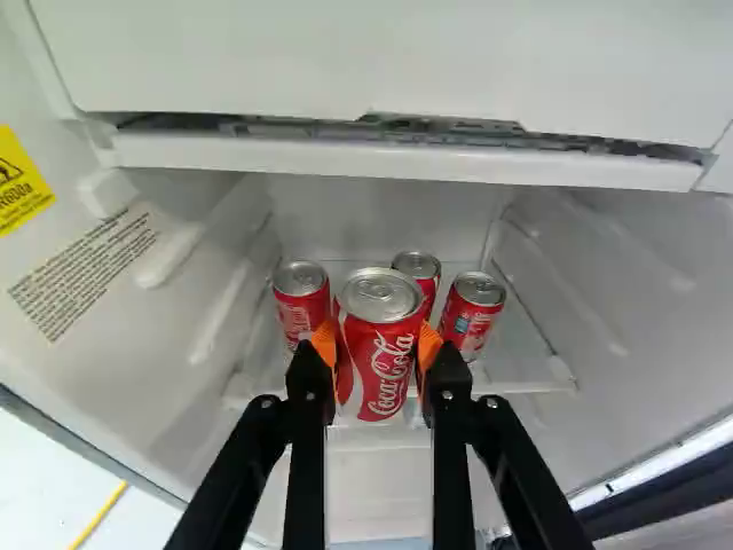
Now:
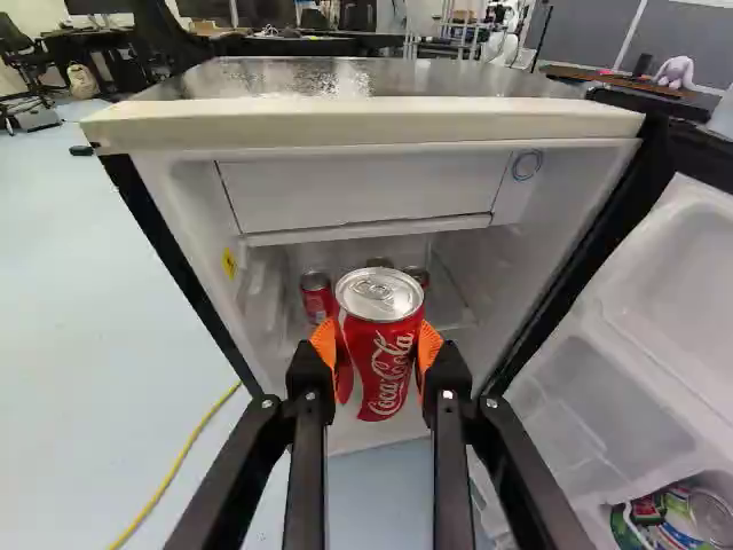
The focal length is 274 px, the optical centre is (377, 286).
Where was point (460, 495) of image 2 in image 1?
on the gripper
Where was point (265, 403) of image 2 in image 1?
on the gripper
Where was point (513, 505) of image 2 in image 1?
on the gripper
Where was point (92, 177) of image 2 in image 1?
hidden
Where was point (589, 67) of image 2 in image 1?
hidden
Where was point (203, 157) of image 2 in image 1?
out of view
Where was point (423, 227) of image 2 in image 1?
[549, 168]
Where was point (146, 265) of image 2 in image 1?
hidden
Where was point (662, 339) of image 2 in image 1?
out of view
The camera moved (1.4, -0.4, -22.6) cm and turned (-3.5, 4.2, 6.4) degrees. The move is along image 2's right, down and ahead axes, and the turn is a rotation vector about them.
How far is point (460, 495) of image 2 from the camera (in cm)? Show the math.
In image 1: it moves with the camera, so can't triangulate
Depth by eye ~ 8.8 cm
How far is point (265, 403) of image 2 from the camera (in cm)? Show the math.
In image 1: it moves with the camera, so can't triangulate
Depth by eye ~ 12.3 cm
